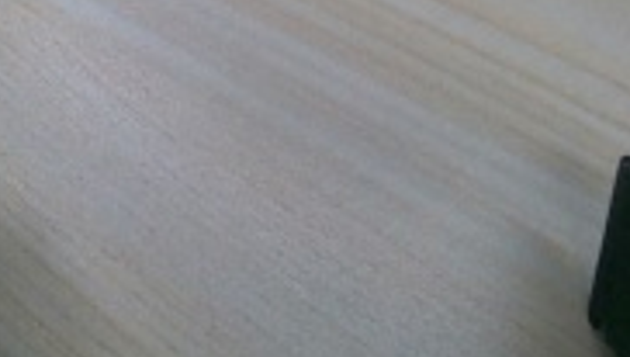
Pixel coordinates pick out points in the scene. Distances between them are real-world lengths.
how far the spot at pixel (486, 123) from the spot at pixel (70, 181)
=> About 2.5 in apart.
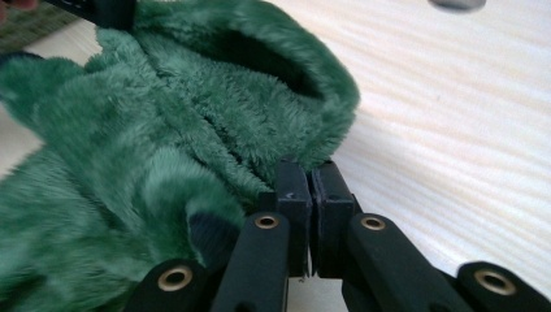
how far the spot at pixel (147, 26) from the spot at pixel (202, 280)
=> About 5.2 in apart.
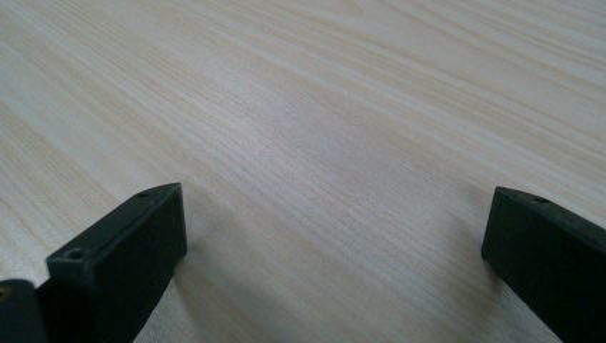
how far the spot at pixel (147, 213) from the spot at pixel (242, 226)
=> About 1.6 in apart.
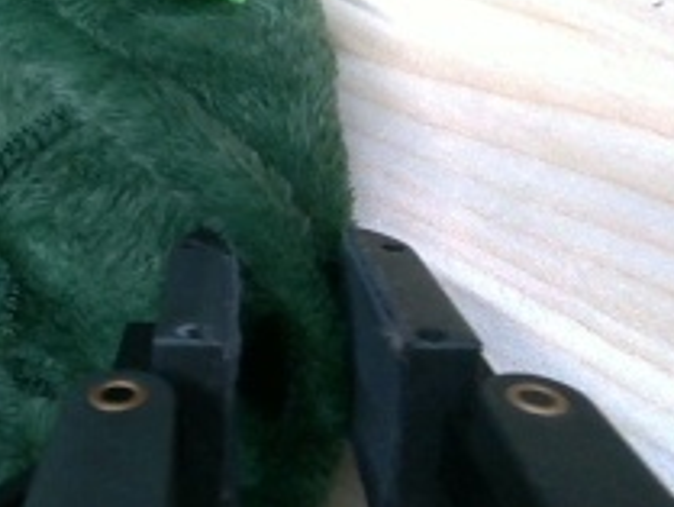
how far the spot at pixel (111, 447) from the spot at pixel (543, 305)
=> About 3.3 in apart.
